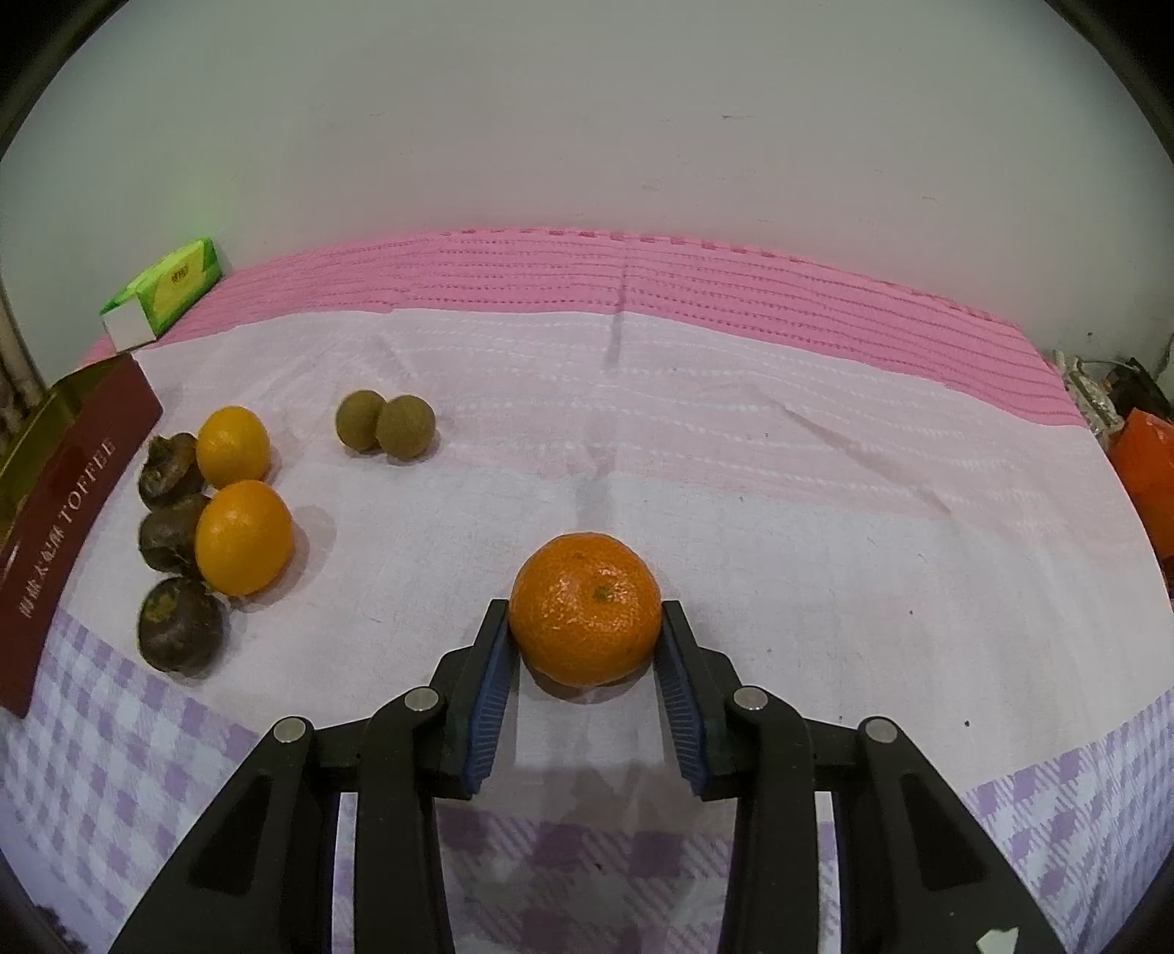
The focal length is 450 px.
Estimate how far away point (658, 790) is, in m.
0.10
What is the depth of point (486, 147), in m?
0.28
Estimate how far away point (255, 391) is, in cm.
20.4
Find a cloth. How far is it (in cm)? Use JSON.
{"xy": [874, 505], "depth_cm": 16.0}
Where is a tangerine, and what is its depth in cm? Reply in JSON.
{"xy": [585, 601], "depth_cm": 10.1}
